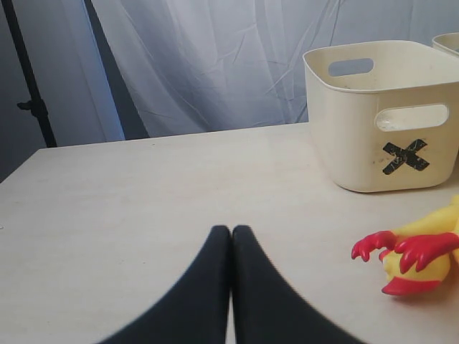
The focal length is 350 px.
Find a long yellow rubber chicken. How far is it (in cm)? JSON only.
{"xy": [424, 243], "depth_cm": 25.0}
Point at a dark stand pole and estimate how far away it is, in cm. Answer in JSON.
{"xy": [36, 105], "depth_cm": 77.5}
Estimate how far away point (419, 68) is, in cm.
53.7
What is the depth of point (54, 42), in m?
0.916
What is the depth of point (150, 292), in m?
0.361
